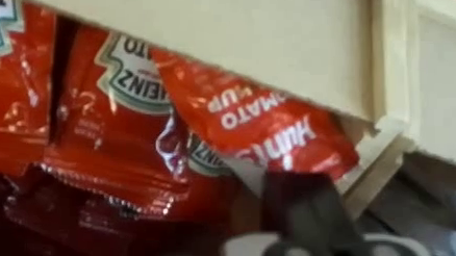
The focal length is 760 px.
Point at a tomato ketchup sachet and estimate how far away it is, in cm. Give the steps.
Pixel: (258, 126)
Edges: (236, 156), (264, 86)
Span in pixels = √((264 − 236)² + (156 − 86)²) = 75 px
Real span ≈ 1.7 cm
Distance = focal length × real span / span in pixels = 760 × 1.7 / 75 = 17.2 cm
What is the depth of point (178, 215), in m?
0.210
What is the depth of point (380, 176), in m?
0.193
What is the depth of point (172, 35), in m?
0.158
